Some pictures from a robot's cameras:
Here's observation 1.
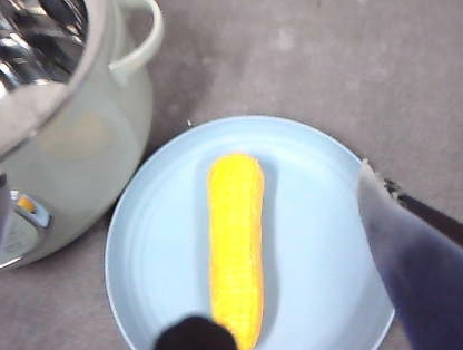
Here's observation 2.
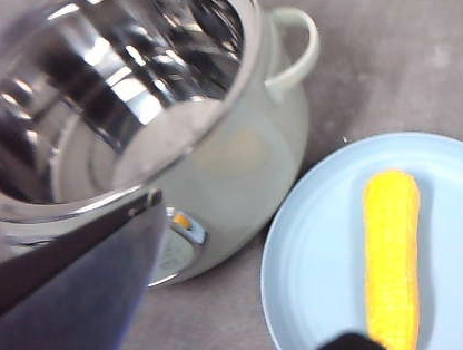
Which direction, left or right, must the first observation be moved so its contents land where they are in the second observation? Right.
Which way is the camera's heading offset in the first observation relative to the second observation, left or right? Right.
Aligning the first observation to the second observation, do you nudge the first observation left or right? Right.
